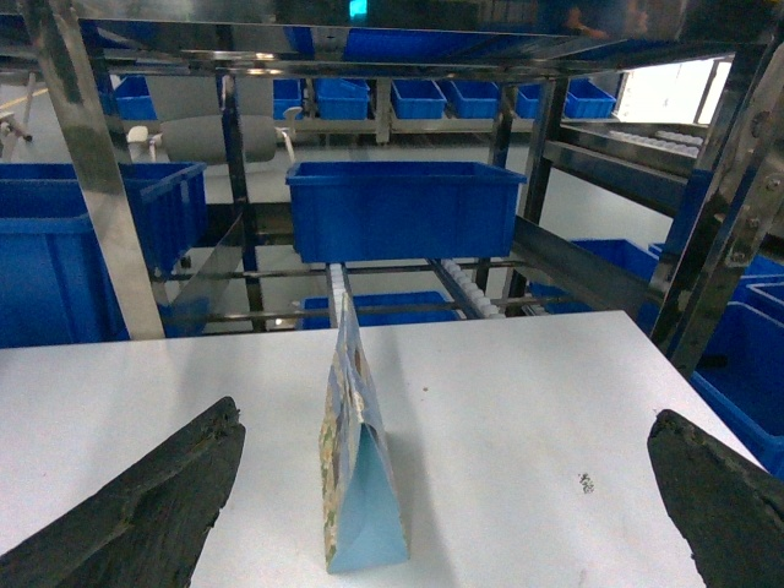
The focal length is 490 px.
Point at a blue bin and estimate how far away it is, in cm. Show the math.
Pixel: (450, 214)
Edges: (293, 213), (514, 207)
Apparent span = sqrt((514 - 293)^2 + (213 - 207)^2) = 221 px
Actual span ≈ 44.1 cm
Depth = focal length * actual span / apparent span = 490 * 44.1 / 221 = 97.8 cm
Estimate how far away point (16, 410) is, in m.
0.453
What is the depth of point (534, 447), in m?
0.439
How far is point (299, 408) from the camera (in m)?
0.467
